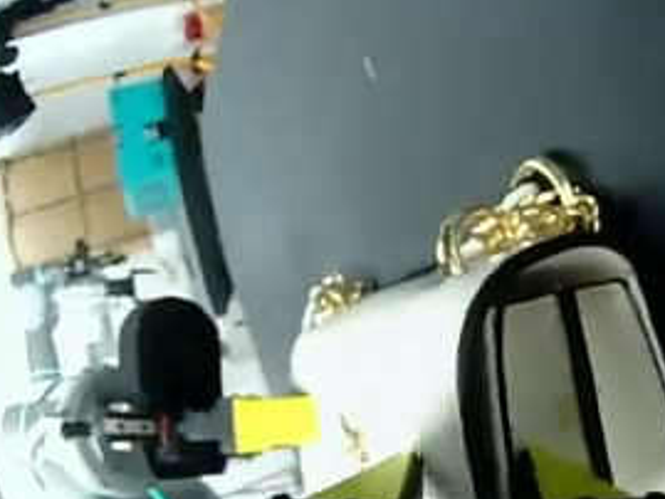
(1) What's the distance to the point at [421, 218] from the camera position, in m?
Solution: 0.198 meters
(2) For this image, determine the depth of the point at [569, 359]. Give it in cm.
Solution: 10.2 centimeters
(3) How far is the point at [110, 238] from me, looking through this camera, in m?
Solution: 3.020 meters
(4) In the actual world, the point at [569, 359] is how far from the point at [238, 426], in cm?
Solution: 16.4 centimeters
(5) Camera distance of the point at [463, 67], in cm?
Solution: 15.0 centimeters
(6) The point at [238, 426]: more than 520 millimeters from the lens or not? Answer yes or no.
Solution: No
